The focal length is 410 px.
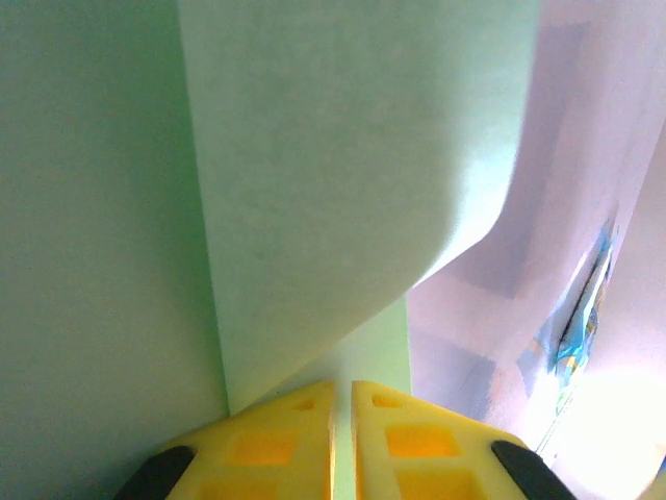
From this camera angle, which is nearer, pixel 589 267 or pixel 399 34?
pixel 399 34

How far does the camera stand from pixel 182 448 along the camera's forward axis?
0.207 ft

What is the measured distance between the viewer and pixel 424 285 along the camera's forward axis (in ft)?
0.384

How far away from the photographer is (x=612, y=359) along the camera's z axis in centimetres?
58.9

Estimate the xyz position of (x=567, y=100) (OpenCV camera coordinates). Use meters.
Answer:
(0.098, -0.062, 0.169)

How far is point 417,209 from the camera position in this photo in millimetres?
101

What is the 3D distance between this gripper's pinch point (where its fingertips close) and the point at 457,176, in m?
0.066

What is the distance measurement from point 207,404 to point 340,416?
0.134ft

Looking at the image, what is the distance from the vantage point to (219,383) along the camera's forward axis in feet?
0.229

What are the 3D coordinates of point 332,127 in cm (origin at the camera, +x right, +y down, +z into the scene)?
(0.0, -2.2, 7.4)

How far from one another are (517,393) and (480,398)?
9.5cm

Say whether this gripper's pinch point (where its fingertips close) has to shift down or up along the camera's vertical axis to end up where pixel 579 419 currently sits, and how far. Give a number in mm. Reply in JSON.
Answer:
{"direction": "down", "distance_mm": 232}

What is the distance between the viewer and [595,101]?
0.205 metres

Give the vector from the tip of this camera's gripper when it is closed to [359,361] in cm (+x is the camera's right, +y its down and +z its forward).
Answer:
(0.5, -0.7, 0.6)

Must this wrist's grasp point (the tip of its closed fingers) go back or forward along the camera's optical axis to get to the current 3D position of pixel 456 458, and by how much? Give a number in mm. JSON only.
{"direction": "back", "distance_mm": 34}

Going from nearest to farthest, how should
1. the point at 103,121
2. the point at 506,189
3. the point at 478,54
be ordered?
1. the point at 103,121
2. the point at 478,54
3. the point at 506,189

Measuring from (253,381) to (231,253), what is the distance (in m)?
0.027

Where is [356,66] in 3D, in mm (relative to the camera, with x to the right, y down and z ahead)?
(4, -33, 73)

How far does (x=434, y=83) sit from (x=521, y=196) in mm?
89

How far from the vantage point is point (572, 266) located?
29.4cm

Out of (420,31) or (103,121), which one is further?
(420,31)

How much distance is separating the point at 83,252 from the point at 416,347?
10.1 cm

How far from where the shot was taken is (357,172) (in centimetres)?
8.1

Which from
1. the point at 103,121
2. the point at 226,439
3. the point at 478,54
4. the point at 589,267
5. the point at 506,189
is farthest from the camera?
the point at 589,267

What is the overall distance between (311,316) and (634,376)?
0.675 meters

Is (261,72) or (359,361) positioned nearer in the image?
(261,72)

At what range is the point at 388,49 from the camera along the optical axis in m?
0.076
